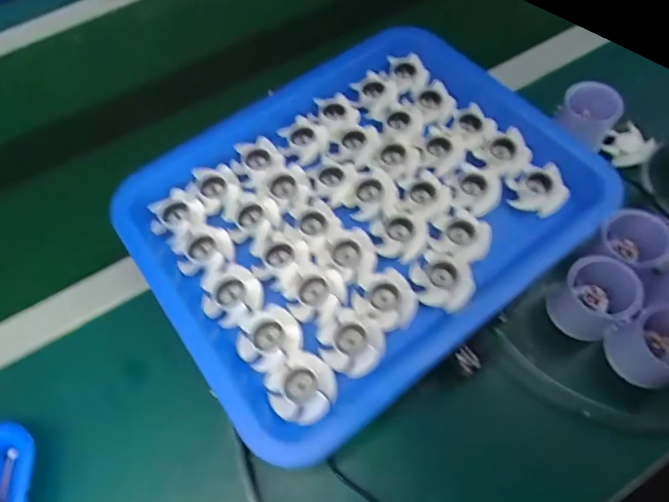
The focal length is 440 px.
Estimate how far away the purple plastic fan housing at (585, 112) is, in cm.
44.7
